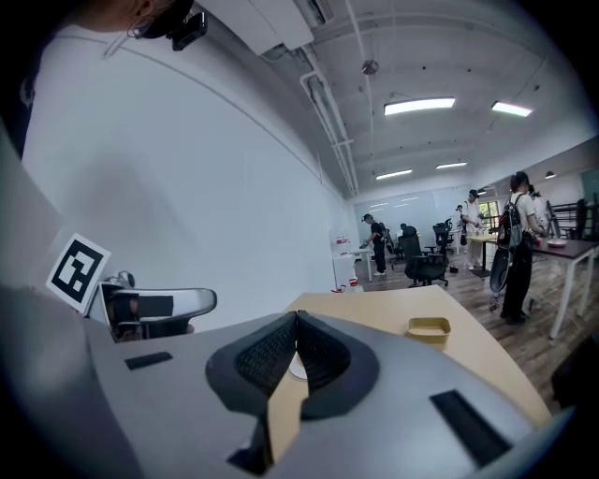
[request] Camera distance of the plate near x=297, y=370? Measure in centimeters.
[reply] 36.4 centimeters or so.
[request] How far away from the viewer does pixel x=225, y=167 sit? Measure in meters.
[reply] 0.599 meters, roughly.
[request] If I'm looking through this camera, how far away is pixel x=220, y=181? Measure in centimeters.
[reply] The depth is 57.4 centimeters.
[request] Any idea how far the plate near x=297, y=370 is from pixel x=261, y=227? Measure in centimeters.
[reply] Looks like 69.4 centimeters.
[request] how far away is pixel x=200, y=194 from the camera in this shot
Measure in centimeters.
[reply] 48.2 centimeters, roughly.
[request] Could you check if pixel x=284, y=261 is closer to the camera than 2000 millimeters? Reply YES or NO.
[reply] YES
